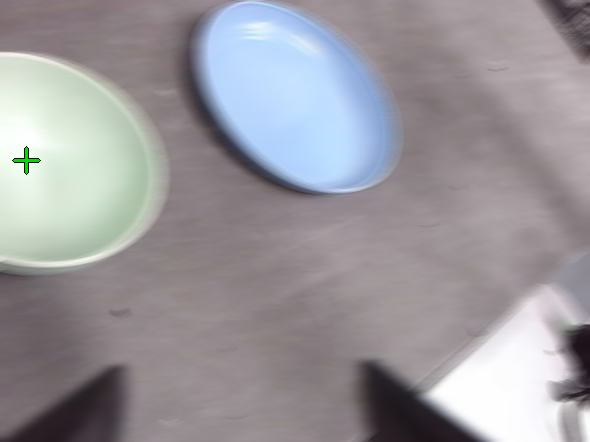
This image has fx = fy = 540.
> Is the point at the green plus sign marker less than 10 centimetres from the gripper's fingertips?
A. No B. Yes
A. No
